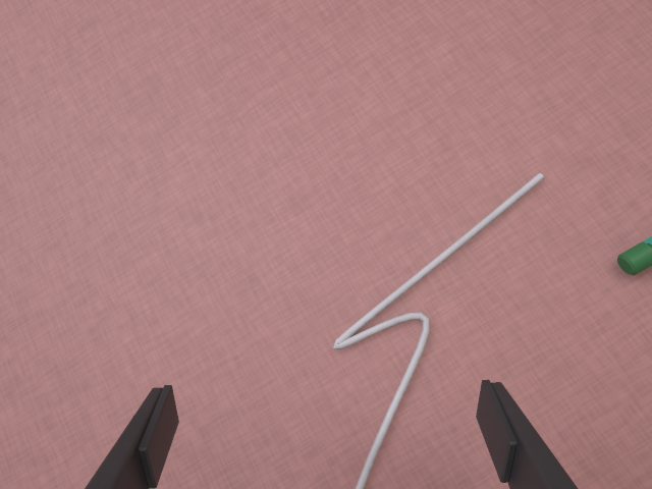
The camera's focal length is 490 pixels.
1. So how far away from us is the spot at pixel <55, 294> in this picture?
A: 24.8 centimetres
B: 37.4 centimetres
A
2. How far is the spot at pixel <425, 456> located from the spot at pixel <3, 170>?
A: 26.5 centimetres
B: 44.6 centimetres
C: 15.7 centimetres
A
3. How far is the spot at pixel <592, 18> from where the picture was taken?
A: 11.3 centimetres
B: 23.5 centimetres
B
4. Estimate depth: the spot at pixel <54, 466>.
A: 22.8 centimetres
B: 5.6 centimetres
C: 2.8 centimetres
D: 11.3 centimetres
A
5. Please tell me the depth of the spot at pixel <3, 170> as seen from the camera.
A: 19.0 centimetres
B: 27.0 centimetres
B
